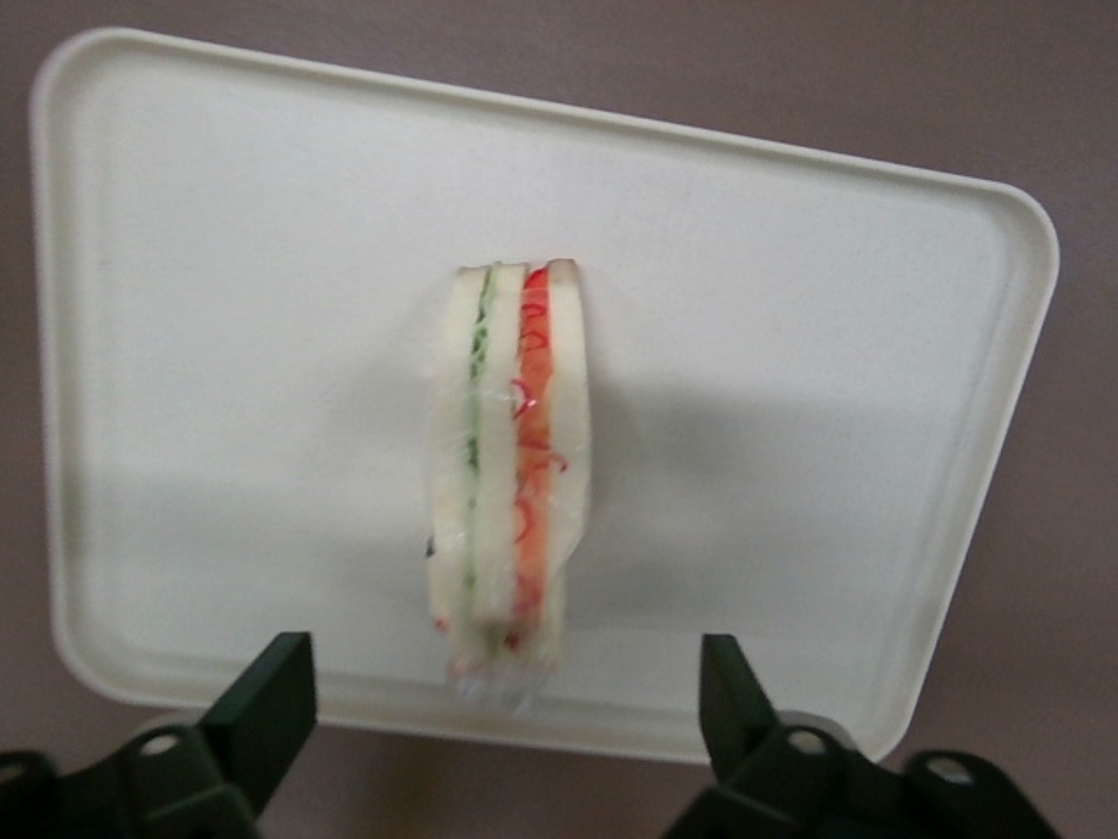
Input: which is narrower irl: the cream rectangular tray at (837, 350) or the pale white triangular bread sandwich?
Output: the pale white triangular bread sandwich
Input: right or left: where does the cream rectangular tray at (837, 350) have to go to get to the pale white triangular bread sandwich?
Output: left
